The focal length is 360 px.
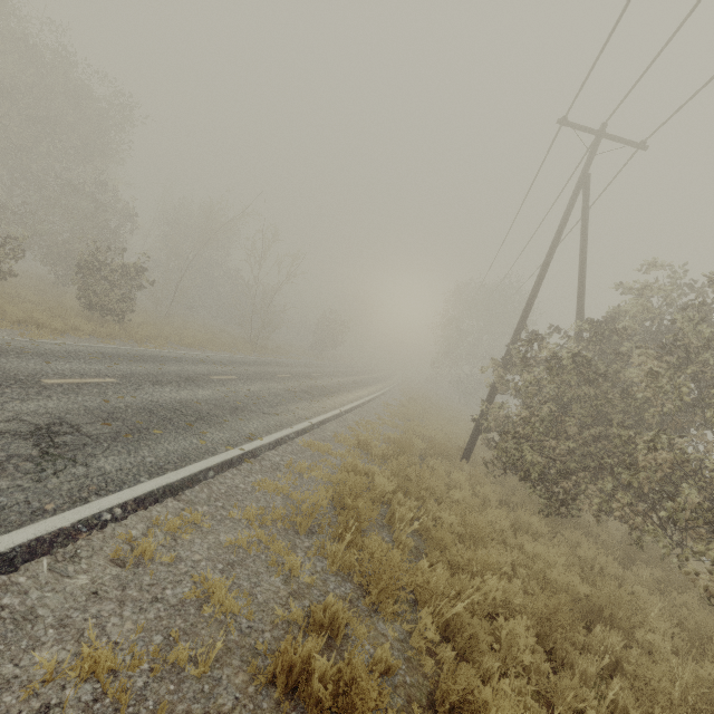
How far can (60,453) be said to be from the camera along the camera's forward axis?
453 cm

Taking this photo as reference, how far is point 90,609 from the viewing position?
2.88 m

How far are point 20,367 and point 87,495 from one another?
15.5 ft

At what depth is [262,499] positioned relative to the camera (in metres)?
5.51

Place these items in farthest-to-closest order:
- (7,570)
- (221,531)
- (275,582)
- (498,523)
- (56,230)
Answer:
(56,230)
(498,523)
(221,531)
(275,582)
(7,570)

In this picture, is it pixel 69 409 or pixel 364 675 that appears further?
pixel 69 409

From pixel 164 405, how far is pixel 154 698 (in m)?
5.83

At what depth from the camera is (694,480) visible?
627 cm

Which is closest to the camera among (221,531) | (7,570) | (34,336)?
(7,570)

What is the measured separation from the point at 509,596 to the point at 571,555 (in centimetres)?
310

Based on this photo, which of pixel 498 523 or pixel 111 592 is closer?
pixel 111 592

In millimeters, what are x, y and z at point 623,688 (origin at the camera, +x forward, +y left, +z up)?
(3885, -2895, -3612)

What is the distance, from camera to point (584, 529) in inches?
343

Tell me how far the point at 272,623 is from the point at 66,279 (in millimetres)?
26557

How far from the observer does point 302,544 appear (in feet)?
15.4

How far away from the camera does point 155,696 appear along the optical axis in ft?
7.97

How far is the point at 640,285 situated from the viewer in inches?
387

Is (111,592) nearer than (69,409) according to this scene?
Yes

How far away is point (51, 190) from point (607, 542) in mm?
29712

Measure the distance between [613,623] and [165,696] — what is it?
19.4ft

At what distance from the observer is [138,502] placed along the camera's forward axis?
4262 mm

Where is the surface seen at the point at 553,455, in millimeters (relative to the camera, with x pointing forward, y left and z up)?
(8898, -4908, -2461)

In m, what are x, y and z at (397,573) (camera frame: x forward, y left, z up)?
(3.97, -0.45, -2.41)
